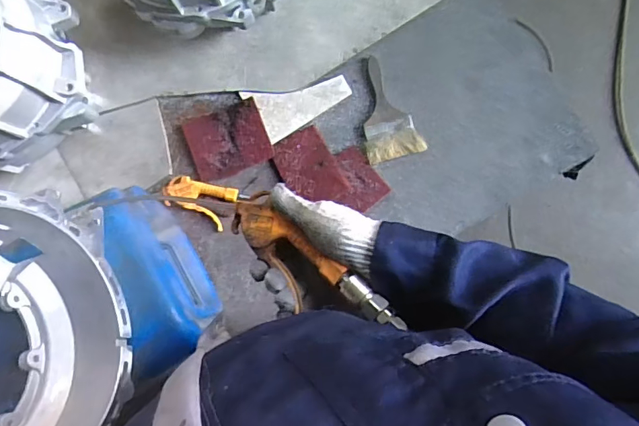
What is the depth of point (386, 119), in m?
0.894
